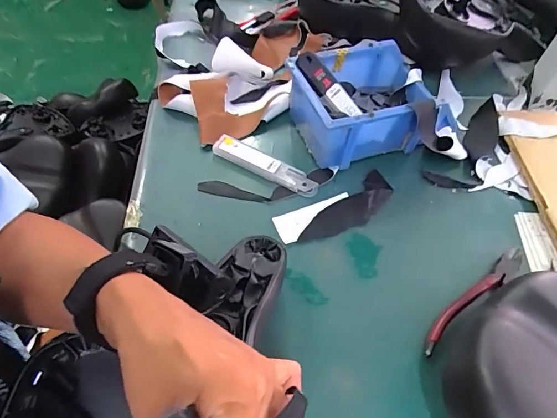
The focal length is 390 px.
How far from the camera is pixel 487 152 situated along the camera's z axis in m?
0.484

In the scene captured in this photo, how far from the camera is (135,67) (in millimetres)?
1687

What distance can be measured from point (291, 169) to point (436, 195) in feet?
0.553

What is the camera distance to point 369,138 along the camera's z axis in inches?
16.86

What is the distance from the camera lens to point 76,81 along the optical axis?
1.799 meters

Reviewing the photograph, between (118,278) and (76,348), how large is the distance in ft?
0.259

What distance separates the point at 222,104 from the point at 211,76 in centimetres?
5.6

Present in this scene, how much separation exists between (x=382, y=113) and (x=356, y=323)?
0.208 meters

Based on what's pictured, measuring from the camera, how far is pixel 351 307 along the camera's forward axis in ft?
1.170

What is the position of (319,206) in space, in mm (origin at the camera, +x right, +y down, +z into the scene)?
(44, -3, 417)

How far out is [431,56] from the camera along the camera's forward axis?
1.733ft

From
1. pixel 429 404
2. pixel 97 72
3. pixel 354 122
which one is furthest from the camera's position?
pixel 97 72

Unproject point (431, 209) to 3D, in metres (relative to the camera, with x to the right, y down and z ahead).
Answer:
(0.170, 0.001, 0.434)

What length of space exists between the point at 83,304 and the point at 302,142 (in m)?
0.312

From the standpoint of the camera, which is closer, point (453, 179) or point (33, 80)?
point (453, 179)

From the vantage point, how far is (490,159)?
469mm

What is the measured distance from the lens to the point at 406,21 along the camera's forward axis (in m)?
0.533

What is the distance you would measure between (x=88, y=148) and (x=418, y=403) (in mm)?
791

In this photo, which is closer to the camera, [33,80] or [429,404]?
[429,404]

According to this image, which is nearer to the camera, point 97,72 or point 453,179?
point 453,179

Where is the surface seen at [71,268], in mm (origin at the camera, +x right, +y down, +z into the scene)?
(-134, 38, 252)

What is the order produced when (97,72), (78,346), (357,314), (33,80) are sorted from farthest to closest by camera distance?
(97,72), (33,80), (357,314), (78,346)

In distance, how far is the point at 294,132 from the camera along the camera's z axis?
485mm
